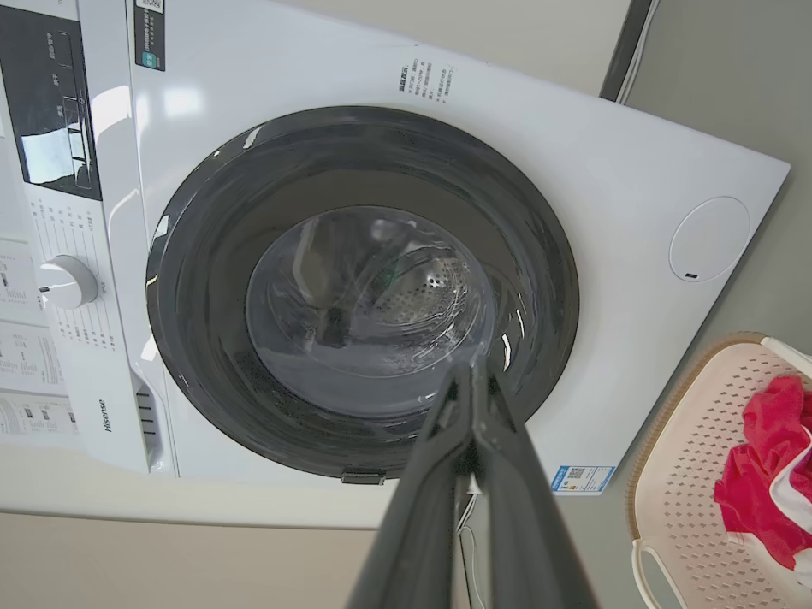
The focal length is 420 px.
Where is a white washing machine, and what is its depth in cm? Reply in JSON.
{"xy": [337, 209], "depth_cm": 43.7}
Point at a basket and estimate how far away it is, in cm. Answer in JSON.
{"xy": [718, 573], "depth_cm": 45.9}
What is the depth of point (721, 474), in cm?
50.5
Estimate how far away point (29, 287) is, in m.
0.48
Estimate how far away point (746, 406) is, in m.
0.45
